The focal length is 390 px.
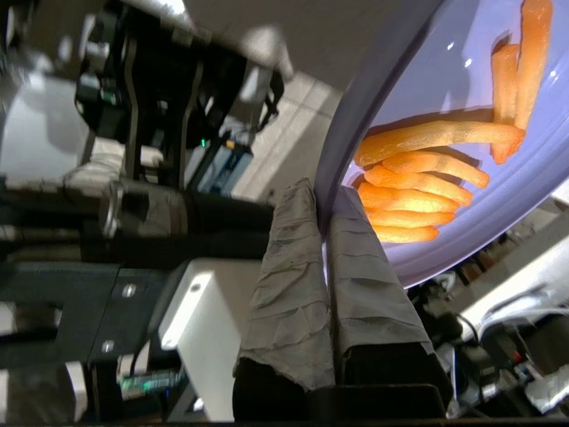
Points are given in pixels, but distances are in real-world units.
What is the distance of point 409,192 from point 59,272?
285 mm

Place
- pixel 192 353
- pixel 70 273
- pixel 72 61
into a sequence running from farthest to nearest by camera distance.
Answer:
pixel 72 61 > pixel 192 353 > pixel 70 273

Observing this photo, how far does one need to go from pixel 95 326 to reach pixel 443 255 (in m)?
0.327

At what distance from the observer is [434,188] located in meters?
0.177

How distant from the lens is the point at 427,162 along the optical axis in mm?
167

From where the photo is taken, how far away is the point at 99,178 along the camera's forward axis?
3.844ft

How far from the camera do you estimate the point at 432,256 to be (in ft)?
0.728

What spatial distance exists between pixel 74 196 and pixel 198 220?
0.966 meters

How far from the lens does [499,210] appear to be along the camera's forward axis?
22.4cm

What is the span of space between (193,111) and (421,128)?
0.797m

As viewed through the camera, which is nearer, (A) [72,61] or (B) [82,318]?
(B) [82,318]

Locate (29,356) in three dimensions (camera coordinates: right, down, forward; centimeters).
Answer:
(-24.0, 13.5, 35.5)

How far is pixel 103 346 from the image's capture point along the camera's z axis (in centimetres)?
39.7

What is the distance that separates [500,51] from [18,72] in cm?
80.4

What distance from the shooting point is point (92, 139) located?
2.770ft

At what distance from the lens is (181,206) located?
1.607 feet

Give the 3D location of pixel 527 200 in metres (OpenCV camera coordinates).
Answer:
(0.140, -0.008, 0.222)

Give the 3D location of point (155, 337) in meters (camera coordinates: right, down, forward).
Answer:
(-0.145, 0.139, 0.429)

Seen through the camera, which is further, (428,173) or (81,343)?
(81,343)

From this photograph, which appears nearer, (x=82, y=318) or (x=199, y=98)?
(x=82, y=318)

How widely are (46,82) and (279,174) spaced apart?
854mm

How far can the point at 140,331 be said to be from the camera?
0.411m

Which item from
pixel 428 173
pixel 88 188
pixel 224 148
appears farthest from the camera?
pixel 88 188
